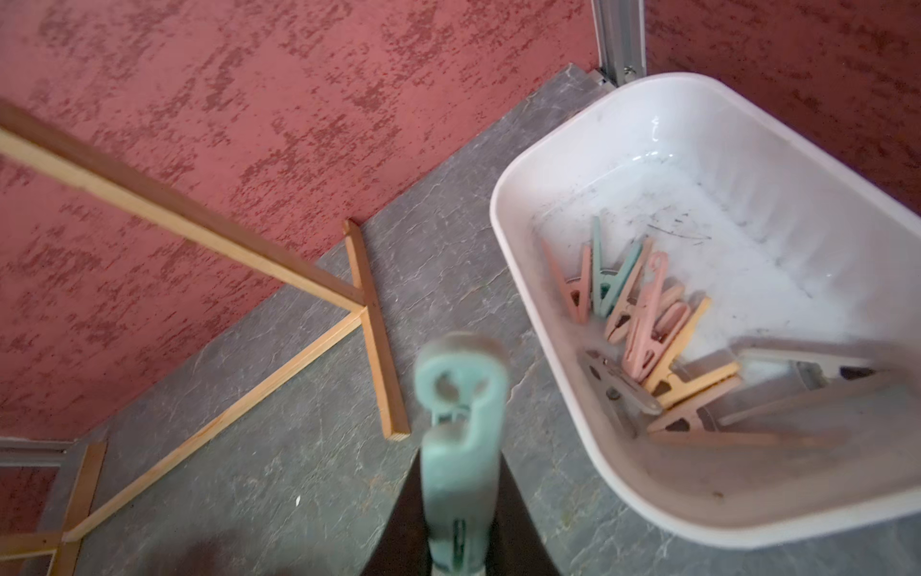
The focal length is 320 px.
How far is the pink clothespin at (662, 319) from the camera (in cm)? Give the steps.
True size ≈ 3.2 cm
Opposite edges: (635, 312), (682, 325)
Size in pixels = √((682 − 635)² + (325 − 312)²) = 49 px
Depth = focal length × true size / size in pixels = 320 × 3.2 / 49 = 20.9 cm
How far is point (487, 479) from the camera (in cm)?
6.3
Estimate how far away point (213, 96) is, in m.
0.298
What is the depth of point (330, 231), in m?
0.449
